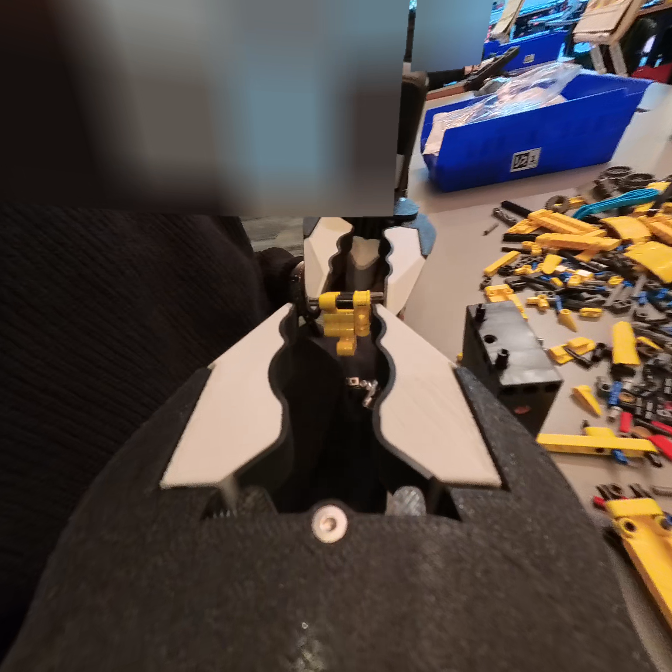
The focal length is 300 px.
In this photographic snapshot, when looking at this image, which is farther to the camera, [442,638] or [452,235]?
[452,235]

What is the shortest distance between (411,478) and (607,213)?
1.619ft

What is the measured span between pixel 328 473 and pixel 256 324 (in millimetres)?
151

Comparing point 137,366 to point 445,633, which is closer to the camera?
point 445,633

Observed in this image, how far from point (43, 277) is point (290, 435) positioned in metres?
0.173

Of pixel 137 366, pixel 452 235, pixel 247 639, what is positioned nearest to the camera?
pixel 247 639

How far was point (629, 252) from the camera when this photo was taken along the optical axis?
0.301 metres

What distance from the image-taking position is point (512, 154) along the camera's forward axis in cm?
48.9

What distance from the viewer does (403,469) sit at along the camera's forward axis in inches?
2.71

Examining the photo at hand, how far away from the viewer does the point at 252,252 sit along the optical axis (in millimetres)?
334

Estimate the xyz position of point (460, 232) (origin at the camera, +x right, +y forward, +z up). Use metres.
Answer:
(0.181, 0.429, 0.150)

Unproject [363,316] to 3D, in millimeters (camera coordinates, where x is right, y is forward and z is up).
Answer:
(13, 147, 10)

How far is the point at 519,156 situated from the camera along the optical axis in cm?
49.2

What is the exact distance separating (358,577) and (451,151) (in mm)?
591

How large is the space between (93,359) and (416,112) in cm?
25.7

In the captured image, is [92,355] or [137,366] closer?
[92,355]

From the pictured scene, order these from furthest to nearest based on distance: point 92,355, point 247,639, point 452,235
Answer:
1. point 452,235
2. point 92,355
3. point 247,639

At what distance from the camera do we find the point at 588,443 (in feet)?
0.613

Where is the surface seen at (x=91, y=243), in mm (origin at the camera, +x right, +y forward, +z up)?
(-146, 178, 55)

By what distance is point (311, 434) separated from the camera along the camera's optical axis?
0.266m

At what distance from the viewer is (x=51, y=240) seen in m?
0.162

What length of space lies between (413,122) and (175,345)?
233mm

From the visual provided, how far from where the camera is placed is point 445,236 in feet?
1.413
